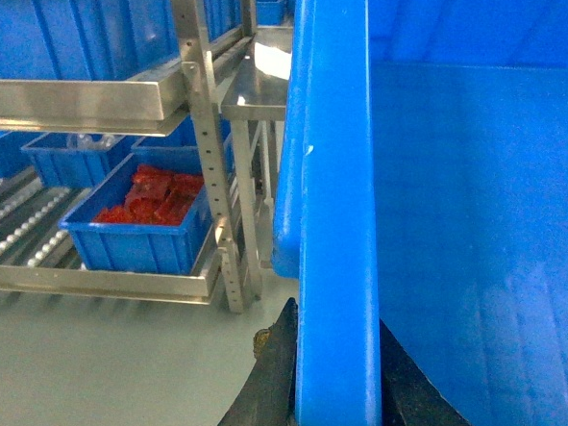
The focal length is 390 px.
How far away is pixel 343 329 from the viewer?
68mm

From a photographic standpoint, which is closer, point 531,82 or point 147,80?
point 531,82

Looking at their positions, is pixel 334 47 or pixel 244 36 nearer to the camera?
pixel 334 47

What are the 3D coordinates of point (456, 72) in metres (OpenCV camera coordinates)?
(0.131, -0.107, 0.296)

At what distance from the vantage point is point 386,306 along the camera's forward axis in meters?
0.230

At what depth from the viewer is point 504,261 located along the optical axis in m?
0.237

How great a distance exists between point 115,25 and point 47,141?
1.010 metres

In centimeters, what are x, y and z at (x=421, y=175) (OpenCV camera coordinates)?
(9.4, -2.5, 26.3)

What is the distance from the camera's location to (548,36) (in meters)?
0.274

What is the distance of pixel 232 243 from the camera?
1.145 metres

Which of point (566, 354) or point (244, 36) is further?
point (244, 36)

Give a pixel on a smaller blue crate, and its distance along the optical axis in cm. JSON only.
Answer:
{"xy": [140, 238], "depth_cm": 103.4}

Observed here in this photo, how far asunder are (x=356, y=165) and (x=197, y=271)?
1.072 m

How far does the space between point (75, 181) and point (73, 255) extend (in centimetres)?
45.8

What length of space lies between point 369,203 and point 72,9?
76.3cm

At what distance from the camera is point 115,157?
1515 millimetres

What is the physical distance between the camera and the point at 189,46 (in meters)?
0.795

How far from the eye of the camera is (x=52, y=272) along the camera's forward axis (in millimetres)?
1107
